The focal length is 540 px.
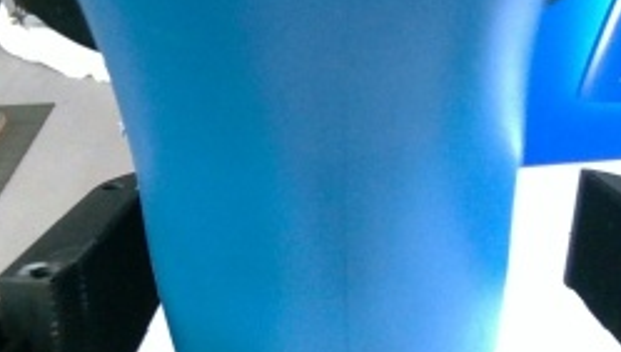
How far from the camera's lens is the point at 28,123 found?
153.6 cm

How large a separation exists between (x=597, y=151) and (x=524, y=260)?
0.10 m

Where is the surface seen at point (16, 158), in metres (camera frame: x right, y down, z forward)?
(-0.763, -0.046, 1.411)

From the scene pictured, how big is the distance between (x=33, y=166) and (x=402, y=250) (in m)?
1.50

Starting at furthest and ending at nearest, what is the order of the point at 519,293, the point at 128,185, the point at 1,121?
1. the point at 1,121
2. the point at 519,293
3. the point at 128,185

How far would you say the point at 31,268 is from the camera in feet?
0.23

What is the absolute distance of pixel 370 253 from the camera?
0.206 ft

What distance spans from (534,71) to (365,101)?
0.26m

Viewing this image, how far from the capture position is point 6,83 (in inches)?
67.39

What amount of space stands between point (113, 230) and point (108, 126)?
5.039 ft

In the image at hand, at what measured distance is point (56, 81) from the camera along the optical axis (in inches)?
67.35

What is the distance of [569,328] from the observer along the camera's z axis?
239mm

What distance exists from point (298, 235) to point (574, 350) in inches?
8.48

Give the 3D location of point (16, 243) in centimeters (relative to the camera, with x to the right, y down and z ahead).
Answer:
(-63.8, 14.6, 118.1)

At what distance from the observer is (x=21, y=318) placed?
0.07 m

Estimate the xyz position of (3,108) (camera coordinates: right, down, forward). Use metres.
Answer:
(-0.904, -0.199, 1.601)

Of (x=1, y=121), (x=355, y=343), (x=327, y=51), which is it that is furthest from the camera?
(x=1, y=121)

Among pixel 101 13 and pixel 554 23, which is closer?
pixel 101 13

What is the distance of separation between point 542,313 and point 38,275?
0.23 meters

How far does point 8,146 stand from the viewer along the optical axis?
1456mm

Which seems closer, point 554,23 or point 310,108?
point 310,108

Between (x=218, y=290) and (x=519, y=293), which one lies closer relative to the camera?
(x=218, y=290)

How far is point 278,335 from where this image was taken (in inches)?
2.74
